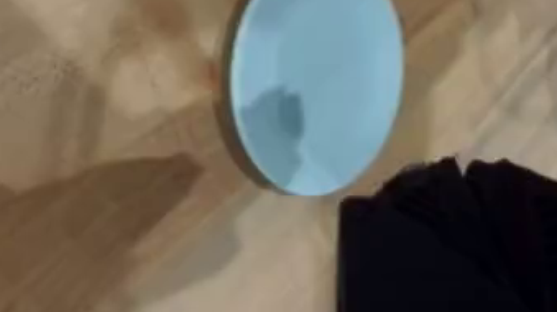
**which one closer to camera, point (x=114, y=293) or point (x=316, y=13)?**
Point (x=114, y=293).

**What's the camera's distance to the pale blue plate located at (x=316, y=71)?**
10.9 inches.

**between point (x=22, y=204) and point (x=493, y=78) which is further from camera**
Point (x=493, y=78).

